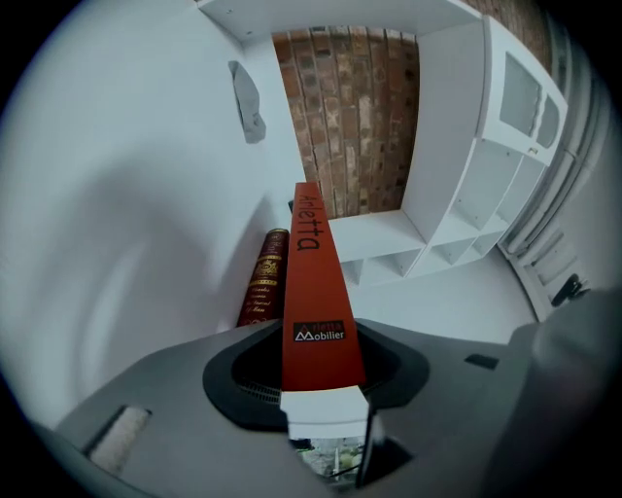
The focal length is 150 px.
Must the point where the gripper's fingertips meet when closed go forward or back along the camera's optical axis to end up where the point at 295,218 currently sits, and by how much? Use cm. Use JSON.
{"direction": "forward", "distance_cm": 2.3}

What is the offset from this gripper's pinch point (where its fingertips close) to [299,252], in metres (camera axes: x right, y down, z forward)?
(-0.018, -0.049, 0.000)

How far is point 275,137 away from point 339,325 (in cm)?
50.5

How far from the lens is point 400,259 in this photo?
696 mm

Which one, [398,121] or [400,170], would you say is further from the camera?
[400,170]

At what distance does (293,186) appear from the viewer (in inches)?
20.52

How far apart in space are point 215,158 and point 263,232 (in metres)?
0.16

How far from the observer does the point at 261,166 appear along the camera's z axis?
1.006 ft

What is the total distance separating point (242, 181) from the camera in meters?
0.22

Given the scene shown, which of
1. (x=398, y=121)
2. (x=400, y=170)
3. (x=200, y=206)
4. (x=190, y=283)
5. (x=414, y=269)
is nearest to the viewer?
(x=190, y=283)

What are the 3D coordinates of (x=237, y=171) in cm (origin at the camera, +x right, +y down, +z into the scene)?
(-11.9, -11.7, 20.3)

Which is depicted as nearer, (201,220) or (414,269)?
(201,220)

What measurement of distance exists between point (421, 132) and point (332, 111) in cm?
31.4

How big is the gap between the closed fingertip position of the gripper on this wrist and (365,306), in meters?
0.89

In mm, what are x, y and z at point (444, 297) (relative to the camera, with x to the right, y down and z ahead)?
(908, 354, 787)

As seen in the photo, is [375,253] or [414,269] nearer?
[375,253]

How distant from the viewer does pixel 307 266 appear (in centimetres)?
10.4

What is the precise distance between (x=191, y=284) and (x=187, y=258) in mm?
23

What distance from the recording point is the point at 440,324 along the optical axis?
72.0 centimetres

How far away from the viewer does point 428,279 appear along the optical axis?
0.86 meters

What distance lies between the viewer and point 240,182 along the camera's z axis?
212 millimetres

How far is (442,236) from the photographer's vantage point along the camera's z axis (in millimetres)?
492

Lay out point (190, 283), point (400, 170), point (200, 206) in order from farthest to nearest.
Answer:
point (400, 170)
point (200, 206)
point (190, 283)

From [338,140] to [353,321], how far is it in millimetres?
594

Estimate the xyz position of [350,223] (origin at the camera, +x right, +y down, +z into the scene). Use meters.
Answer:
(0.164, -0.101, 0.634)

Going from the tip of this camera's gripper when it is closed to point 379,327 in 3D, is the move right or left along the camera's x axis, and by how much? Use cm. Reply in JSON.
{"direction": "right", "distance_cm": 2.8}

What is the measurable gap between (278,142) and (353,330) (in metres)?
0.51
